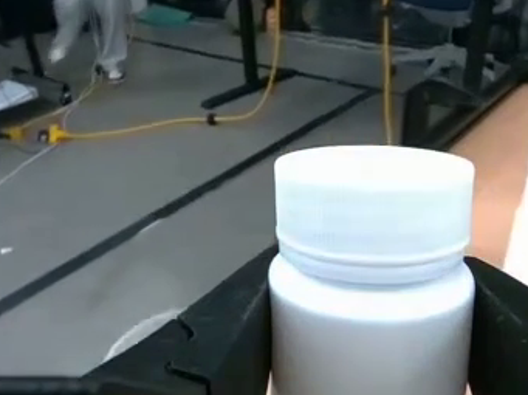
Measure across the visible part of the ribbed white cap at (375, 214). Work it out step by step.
Real size ≈ 3.5 cm
Edge pixels: (277, 214), (469, 214)
Apparent size = 469 − 277 = 192 px
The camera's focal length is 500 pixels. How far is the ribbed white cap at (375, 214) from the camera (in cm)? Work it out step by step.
Depth = focal length × real size ÷ apparent size = 500 × 3.5 ÷ 192 = 9.1 cm
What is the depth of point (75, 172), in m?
2.094
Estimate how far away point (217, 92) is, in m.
2.832
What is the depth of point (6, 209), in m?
1.860
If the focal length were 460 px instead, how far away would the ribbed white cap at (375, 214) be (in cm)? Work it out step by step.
Depth = focal length × real size ÷ apparent size = 460 × 3.5 ÷ 192 = 8.4 cm
